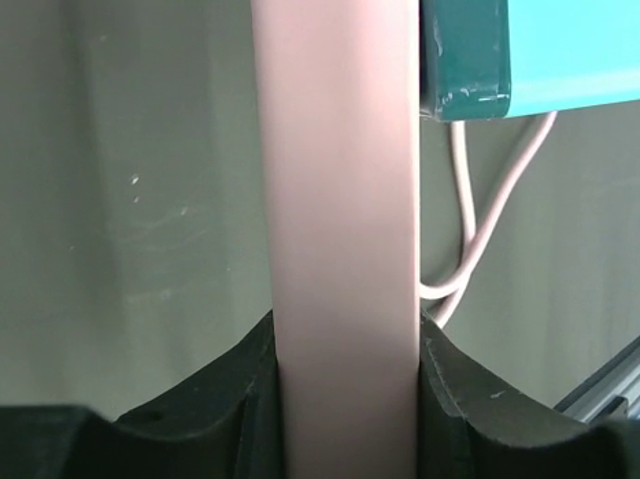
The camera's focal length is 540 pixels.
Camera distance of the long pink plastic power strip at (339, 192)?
approximately 3.5 in
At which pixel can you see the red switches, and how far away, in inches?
can't see any red switches
